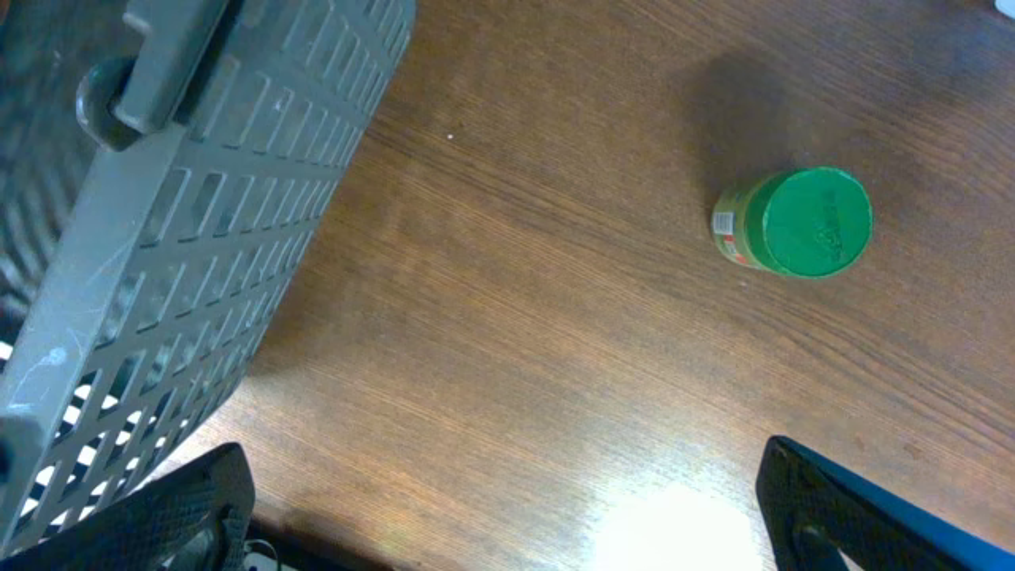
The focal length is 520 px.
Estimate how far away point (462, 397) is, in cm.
40.7
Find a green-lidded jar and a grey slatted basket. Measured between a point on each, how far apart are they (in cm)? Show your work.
Green-lidded jar: pixel (790, 222), depth ≈ 30.4 cm
Grey slatted basket: pixel (202, 203), depth ≈ 18.3 cm
Offset in the image plane ≈ 27.7 cm
Depth offset = 30.4 - 18.3 = 12.1 cm
Total distance = √(offset in the image plane² + depth offset²) = √(27.7² + 12.1²) = 30.2 cm
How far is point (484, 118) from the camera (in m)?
0.382
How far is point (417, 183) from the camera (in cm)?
38.7
